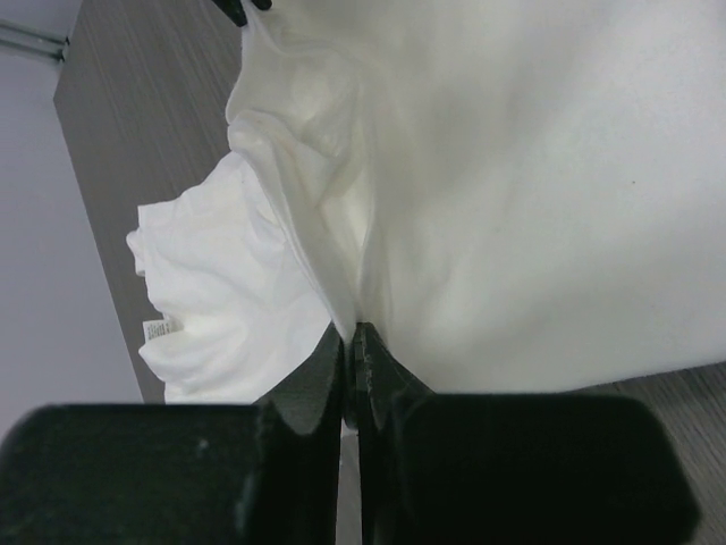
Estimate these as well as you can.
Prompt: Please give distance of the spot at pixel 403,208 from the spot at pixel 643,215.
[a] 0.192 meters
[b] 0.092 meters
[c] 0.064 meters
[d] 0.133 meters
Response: b

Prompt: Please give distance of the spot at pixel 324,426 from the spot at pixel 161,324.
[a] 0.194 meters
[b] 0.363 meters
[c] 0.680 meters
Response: b

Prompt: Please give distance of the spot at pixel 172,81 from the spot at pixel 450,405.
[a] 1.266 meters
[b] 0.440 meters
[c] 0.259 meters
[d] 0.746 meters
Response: b

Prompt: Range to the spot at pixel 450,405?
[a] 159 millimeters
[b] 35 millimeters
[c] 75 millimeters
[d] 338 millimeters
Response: b

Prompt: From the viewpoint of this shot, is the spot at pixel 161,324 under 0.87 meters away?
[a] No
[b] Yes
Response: b

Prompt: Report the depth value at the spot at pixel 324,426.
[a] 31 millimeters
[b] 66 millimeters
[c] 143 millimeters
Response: b

